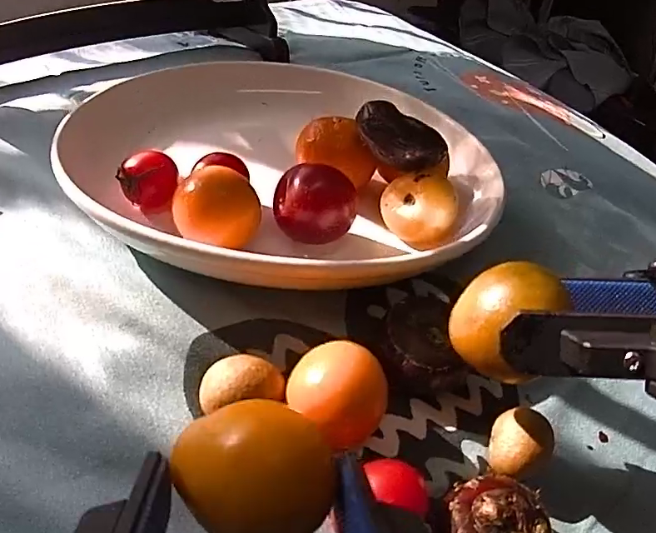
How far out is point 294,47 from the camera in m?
0.535

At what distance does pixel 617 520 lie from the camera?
16.3 cm

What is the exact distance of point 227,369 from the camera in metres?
0.166

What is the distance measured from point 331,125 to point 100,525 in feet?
0.775

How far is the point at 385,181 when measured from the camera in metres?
0.306

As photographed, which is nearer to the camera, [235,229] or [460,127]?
[235,229]

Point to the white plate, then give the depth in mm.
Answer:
(216, 106), 354 mm

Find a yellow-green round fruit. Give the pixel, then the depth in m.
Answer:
(486, 313), 0.154 m

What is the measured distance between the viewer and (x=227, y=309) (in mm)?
209

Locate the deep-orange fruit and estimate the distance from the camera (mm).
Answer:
(250, 462), 102 mm

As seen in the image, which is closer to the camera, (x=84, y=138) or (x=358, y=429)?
(x=358, y=429)

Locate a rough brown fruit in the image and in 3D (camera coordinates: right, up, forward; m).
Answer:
(499, 530), at (0.055, -0.077, 0.135)

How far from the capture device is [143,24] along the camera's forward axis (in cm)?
44.9

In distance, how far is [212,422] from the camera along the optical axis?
0.110m

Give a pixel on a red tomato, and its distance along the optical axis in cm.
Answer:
(395,485), 14.0 cm

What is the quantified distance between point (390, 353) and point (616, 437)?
11.6cm

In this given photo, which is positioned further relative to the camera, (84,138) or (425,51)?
(425,51)

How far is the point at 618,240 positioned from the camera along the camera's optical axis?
319 millimetres

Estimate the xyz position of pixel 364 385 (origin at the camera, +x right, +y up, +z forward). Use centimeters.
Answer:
(1.2, -3.8, 16.1)

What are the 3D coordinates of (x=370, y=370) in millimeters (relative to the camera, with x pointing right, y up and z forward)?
(14, -34, 166)

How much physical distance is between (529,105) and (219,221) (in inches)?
16.26

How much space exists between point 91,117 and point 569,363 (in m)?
0.286
